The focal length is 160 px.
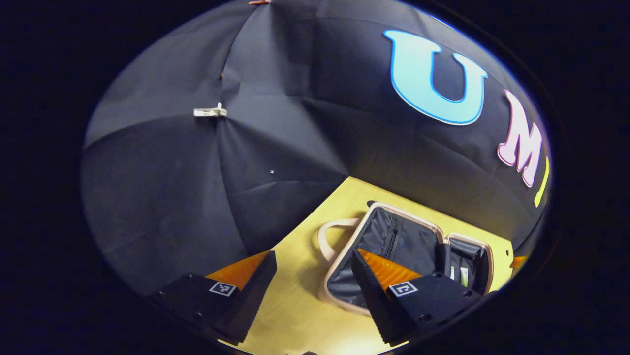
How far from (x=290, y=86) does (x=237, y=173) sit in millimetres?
356

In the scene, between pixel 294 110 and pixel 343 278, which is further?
pixel 294 110

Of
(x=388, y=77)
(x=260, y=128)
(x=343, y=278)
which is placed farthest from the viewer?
(x=260, y=128)

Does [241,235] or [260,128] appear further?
[241,235]

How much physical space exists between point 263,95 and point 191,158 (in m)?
0.303

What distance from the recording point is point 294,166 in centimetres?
54.9

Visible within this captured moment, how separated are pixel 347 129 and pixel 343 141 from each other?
5.1 cm

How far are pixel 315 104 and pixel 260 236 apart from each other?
1.928ft

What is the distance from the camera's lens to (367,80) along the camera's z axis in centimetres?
30.4

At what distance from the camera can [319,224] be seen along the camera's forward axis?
0.362 m

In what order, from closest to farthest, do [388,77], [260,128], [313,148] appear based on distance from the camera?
[388,77], [260,128], [313,148]

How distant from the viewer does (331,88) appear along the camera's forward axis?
0.369m

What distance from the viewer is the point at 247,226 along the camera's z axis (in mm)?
540

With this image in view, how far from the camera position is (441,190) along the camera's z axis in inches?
15.74

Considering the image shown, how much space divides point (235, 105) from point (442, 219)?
830mm

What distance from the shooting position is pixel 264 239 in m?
0.590

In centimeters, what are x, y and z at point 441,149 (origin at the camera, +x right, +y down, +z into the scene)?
(35.3, -9.8, 32.4)

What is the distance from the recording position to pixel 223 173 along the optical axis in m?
0.443

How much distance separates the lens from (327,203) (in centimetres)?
43.9

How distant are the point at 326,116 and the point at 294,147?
6.17 inches

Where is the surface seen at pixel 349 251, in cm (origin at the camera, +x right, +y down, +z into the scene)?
(5.9, 13.4, 23.5)

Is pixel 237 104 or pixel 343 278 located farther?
pixel 237 104

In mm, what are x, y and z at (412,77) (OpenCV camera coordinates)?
(229, -275, 236)
